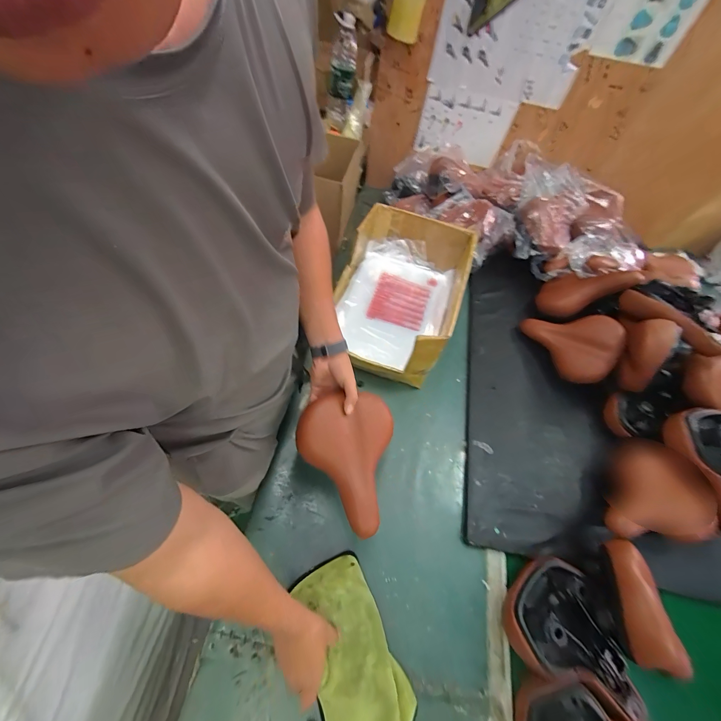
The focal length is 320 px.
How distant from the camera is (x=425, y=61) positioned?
0.929 metres

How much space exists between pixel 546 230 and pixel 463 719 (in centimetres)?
111.7

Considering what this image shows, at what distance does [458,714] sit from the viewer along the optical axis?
1.746 ft

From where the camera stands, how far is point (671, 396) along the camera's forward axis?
0.760 m

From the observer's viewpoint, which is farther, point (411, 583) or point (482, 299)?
point (482, 299)

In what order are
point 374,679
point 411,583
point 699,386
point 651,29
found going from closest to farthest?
1. point 374,679
2. point 411,583
3. point 699,386
4. point 651,29

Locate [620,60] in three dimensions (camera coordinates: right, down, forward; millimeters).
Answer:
(688, -795, 845)

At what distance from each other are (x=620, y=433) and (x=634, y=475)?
0.690ft

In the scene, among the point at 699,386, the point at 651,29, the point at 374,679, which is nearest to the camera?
the point at 374,679

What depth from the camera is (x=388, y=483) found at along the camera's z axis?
72.2 cm

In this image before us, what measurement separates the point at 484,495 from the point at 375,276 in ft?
2.282

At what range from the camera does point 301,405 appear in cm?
81.3

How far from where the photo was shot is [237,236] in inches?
9.59

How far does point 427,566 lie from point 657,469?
46.8 cm

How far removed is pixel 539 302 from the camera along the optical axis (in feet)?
3.292

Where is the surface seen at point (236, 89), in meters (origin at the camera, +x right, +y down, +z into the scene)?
(-0.075, -0.164, 0.194)

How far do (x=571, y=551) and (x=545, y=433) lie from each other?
0.254 meters

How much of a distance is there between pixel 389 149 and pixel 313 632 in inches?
53.08

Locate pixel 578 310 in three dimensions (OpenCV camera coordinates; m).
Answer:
(0.631, -0.143, 0.922)

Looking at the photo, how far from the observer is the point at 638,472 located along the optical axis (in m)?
0.600

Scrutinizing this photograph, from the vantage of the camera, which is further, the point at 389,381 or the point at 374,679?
the point at 389,381

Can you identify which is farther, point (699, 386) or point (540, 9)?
point (540, 9)

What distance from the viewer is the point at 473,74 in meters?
0.936
